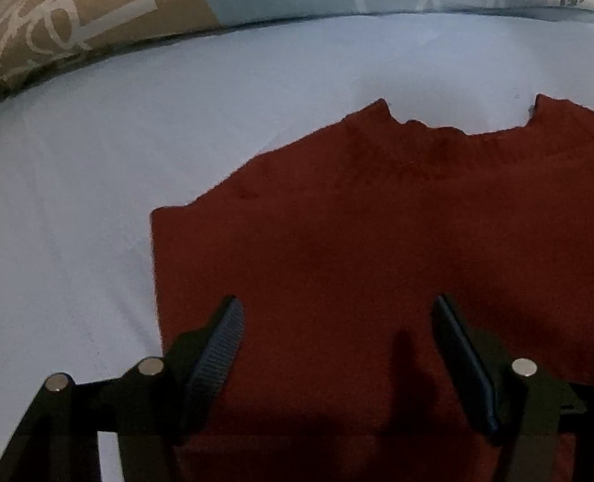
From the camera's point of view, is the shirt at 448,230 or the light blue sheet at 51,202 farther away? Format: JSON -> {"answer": "light blue sheet"}
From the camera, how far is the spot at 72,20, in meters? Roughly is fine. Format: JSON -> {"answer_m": 0.38}
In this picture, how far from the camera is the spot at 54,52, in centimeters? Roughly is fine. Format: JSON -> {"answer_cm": 43}
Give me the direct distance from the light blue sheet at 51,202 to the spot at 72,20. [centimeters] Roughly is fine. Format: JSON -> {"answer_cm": 35}
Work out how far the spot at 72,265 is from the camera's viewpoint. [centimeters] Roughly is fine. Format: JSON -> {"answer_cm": 22}
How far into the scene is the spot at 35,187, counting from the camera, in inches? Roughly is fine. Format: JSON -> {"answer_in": 11}
